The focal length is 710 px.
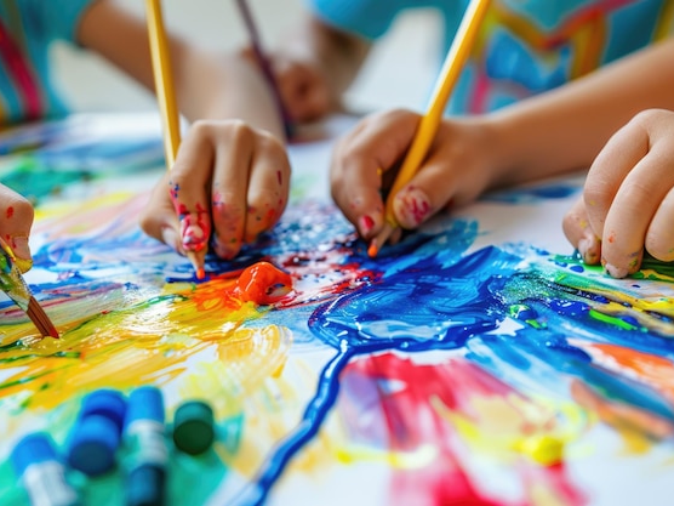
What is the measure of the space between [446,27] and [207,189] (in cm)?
59

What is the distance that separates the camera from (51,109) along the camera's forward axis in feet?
3.67

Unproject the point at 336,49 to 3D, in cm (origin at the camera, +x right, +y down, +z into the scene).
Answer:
(0, -31, 109)

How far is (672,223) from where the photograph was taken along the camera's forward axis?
1.31 feet

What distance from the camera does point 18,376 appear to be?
0.38 meters

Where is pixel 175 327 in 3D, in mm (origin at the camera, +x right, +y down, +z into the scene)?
(-96, 44, 421)

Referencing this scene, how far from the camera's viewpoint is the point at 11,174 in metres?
0.81

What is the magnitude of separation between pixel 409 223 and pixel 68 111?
0.80 metres

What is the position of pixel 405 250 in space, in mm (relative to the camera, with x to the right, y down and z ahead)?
(51, -2, 531)

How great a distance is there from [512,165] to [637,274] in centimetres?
22

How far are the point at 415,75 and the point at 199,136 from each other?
1194 millimetres

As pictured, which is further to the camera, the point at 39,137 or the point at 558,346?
the point at 39,137

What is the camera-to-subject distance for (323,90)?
1.02 m

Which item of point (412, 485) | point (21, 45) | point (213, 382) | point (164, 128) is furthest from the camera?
point (21, 45)

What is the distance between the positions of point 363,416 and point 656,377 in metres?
0.14

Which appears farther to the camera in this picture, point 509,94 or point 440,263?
point 509,94

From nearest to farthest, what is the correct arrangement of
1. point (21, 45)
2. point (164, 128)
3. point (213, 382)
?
point (213, 382)
point (164, 128)
point (21, 45)

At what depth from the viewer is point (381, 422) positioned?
0.31 meters

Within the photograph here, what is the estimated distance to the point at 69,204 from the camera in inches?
27.7

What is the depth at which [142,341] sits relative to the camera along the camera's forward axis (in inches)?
15.9

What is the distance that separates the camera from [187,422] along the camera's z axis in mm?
303

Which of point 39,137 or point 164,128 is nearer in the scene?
point 164,128

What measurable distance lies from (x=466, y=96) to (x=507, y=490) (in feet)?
2.40
